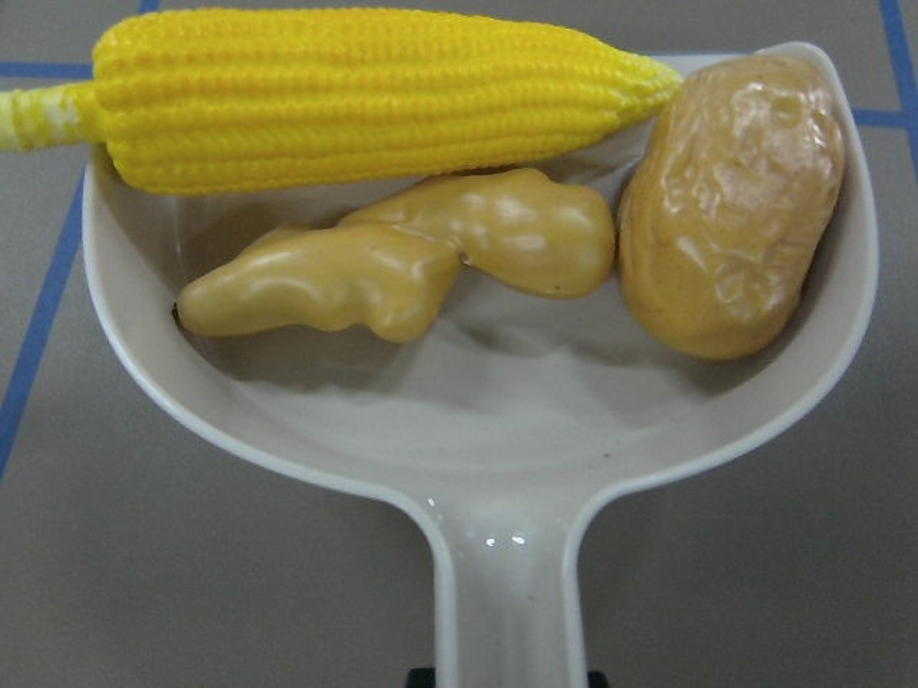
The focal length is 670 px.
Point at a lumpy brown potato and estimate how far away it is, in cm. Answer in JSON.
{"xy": [732, 194], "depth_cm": 16.9}
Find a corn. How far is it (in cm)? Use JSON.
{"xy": [205, 101], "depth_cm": 17.6}
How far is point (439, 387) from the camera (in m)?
0.20
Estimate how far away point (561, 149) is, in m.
0.20
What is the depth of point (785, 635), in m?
0.25
